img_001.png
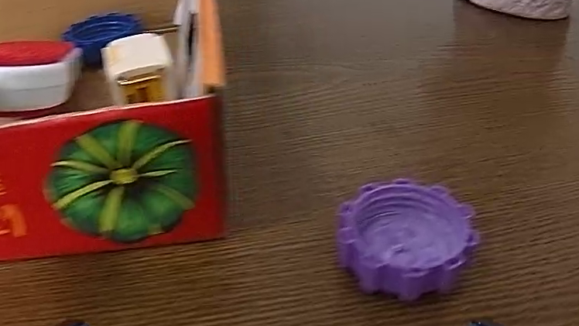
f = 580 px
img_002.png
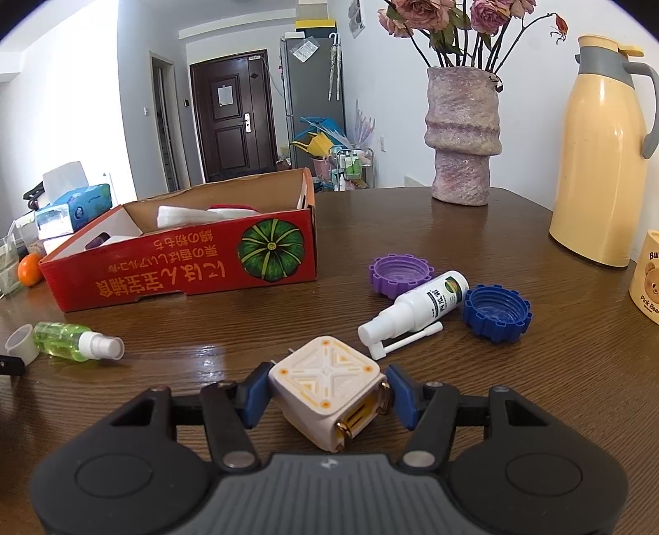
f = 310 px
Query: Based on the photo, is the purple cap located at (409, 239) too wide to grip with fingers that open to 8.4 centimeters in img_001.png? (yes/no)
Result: No
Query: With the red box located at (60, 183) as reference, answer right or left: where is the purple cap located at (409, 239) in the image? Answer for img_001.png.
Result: Right
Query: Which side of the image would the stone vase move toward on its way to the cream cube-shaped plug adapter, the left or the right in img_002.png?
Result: Left
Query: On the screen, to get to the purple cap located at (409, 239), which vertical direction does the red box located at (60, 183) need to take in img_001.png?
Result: Down
